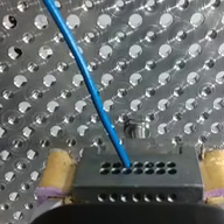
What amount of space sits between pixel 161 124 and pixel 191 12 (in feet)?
0.259

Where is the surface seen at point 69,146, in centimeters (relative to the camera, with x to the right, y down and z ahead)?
(-3.1, 2.5, 25.7)

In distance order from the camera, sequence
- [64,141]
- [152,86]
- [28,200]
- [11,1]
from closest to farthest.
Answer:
1. [11,1]
2. [152,86]
3. [64,141]
4. [28,200]

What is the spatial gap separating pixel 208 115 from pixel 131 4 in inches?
3.66

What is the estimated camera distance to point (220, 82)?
23.1 cm

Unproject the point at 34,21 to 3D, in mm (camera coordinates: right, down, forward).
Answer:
(-47, -55, 218)

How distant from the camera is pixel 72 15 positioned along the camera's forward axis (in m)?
0.215

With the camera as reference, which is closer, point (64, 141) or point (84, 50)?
point (84, 50)

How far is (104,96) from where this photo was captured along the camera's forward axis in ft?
0.781

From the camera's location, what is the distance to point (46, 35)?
8.71 inches

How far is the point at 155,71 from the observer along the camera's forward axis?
0.753ft

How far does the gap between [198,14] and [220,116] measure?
0.240 ft

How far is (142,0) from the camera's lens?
0.209 metres

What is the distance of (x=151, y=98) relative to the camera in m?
0.238

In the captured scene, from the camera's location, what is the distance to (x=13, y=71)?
0.764 feet

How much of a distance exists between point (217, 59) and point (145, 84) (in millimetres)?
50

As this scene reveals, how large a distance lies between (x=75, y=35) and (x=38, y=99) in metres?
0.052

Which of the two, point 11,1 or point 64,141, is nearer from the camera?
point 11,1

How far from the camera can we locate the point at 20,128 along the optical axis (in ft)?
0.825

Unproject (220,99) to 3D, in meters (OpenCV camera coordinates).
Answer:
(0.075, -0.008, 0.237)

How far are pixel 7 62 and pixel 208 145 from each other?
5.92 inches

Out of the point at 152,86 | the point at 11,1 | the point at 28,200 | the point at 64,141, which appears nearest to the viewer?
the point at 11,1
